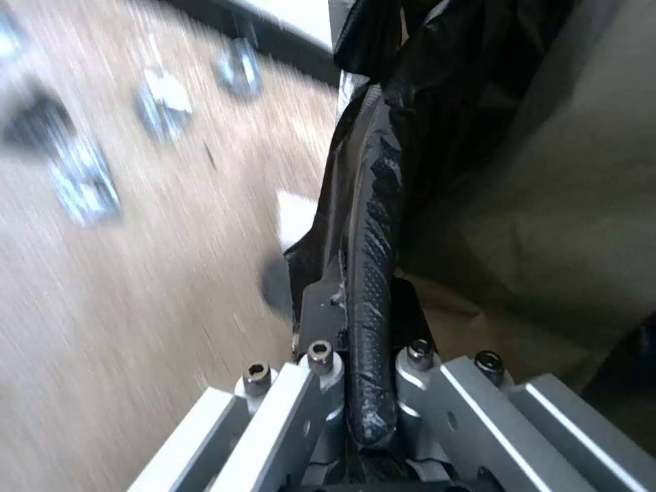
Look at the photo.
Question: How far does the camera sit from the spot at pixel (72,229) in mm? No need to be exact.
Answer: ~310 mm

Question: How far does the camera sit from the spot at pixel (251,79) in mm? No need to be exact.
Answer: ~453 mm

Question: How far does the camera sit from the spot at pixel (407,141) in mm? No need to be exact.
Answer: ~123 mm

